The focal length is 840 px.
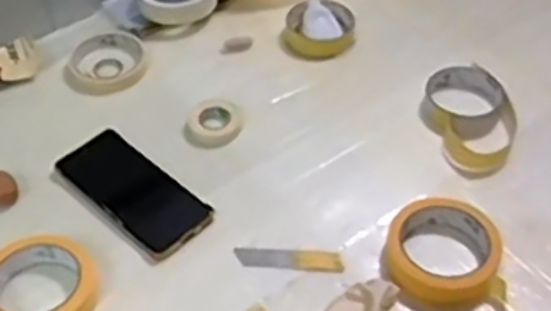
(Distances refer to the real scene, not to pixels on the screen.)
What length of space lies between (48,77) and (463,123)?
1.501 ft

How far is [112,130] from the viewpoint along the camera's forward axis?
0.869m

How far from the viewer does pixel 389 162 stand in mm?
854

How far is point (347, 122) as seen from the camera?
0.901m

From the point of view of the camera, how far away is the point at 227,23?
39.54 inches

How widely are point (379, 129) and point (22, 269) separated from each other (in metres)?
0.386

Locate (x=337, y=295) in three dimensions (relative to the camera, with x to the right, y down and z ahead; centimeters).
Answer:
(5.5, 12.4, 74.8)

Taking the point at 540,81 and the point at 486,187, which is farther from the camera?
the point at 540,81

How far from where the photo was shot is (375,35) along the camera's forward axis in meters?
0.994

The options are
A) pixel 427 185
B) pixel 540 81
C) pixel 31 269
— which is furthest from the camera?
pixel 540 81

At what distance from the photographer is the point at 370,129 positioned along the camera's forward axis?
2.921 feet

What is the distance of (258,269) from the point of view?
75.8 cm

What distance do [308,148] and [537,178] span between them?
0.744 feet

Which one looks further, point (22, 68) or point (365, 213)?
point (22, 68)

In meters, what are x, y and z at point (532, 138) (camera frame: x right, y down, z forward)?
(0.256, -0.017, 0.854)

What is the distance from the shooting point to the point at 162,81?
0.939m

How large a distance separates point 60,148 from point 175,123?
12.3cm

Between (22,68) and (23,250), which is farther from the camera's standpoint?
(22,68)

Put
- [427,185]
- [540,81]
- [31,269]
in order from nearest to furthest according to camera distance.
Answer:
[31,269] → [427,185] → [540,81]

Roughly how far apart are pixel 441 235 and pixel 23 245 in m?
0.379

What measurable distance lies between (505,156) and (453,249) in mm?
124

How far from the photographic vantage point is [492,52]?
0.971 m

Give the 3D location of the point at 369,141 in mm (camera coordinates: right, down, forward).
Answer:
(97, -15, 879)
